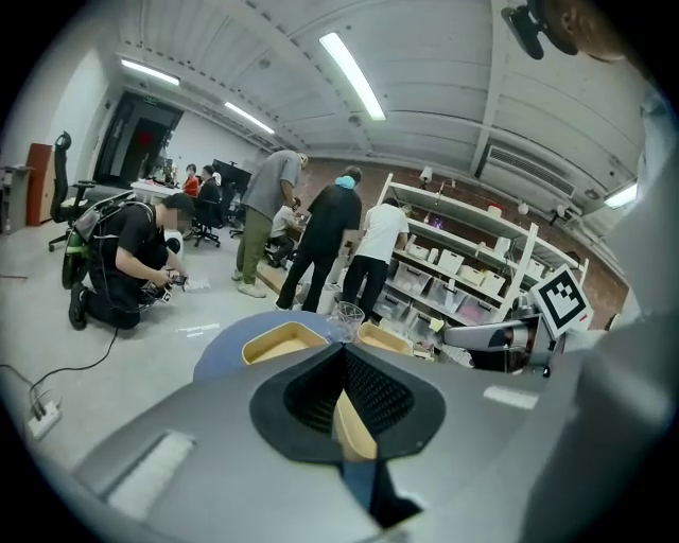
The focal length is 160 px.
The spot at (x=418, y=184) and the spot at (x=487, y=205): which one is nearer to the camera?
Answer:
The spot at (x=487, y=205).
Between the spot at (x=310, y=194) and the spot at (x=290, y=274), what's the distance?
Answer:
2.72 m.
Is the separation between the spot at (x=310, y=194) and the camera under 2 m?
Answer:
No.
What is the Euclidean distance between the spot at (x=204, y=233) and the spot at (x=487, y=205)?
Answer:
4.48 m.
